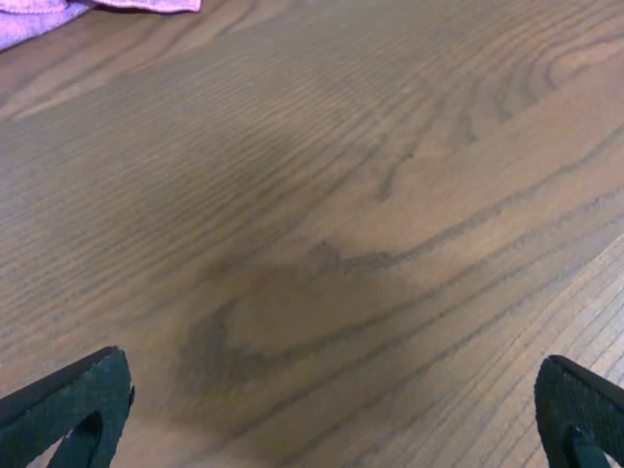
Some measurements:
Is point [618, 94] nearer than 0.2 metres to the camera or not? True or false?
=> false
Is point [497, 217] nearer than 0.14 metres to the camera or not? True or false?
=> false
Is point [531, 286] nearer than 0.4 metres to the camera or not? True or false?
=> true
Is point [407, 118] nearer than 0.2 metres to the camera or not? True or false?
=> false
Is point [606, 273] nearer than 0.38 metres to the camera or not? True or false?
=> true
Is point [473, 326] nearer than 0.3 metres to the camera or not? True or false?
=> true
